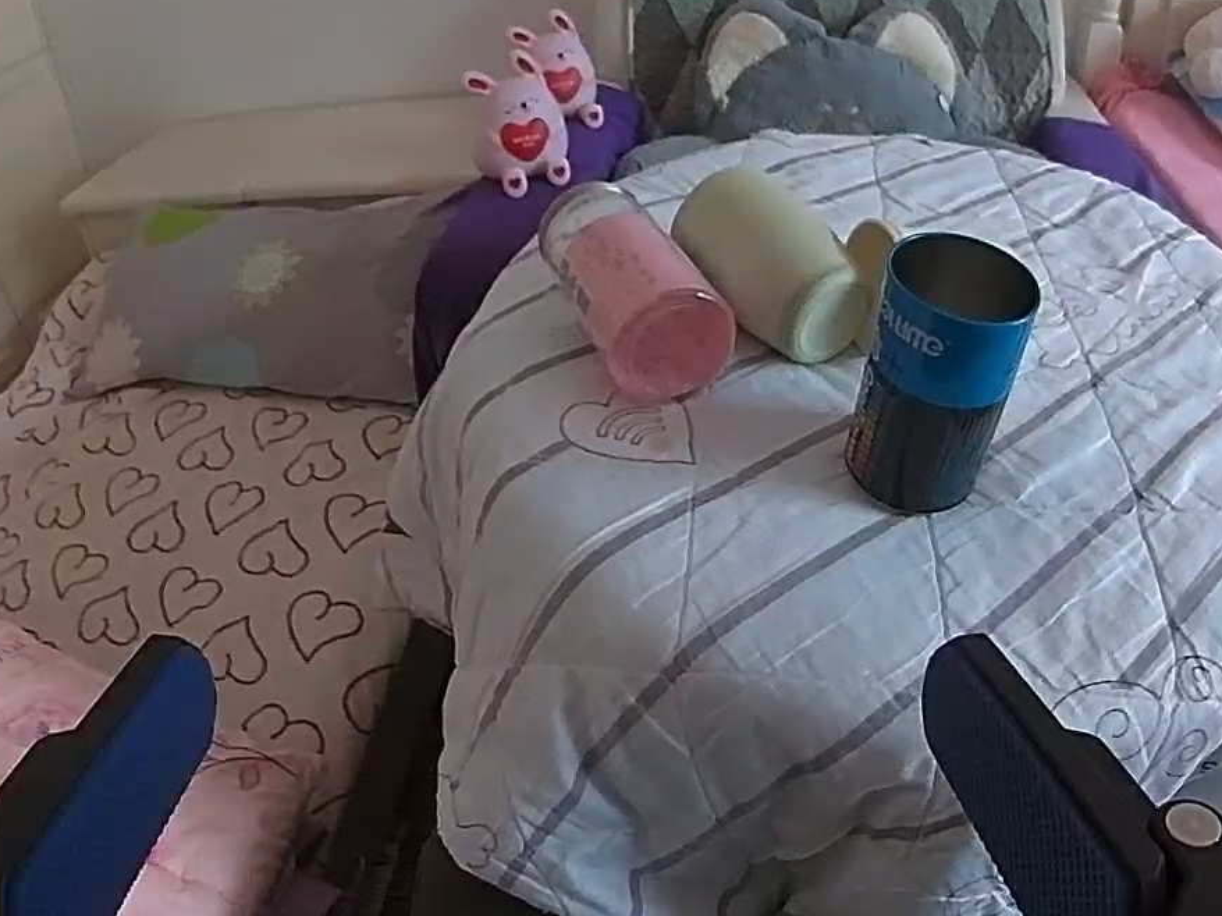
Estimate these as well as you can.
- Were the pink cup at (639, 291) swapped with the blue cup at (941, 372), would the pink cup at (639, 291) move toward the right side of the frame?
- Yes.
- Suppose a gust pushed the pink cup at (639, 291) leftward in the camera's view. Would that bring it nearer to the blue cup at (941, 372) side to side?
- No.
